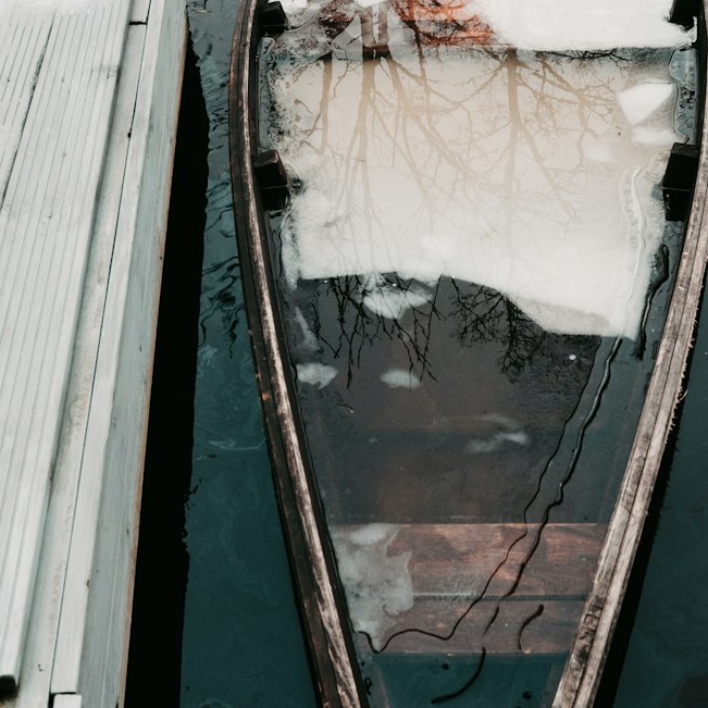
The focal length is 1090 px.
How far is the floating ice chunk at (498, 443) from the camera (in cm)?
412.5
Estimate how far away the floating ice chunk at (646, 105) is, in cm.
558.6
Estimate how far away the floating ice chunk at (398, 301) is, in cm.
463.7
